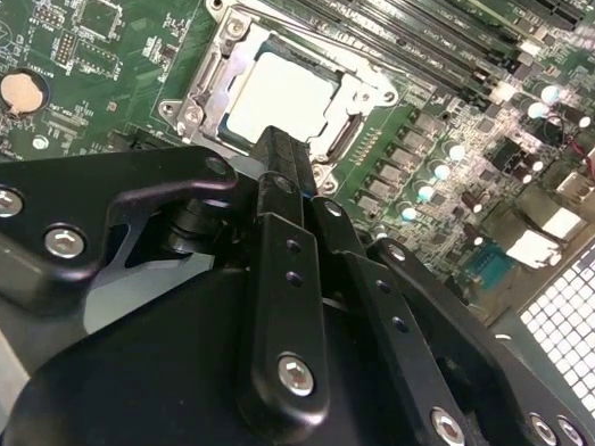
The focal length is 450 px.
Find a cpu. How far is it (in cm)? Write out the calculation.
Position in the image: (279, 96)
Endpoints: (241, 87), (322, 126)
Size in pixels = sqrt((322 - 241)^2 + (126 - 87)^2) = 90 px
Real size: about 4.5 cm
Depth = focal length * real size / size in pixels = 450 * 4.5 / 90 = 22.5 cm
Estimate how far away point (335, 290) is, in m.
0.100
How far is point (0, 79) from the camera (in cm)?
21.9
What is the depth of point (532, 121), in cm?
23.1
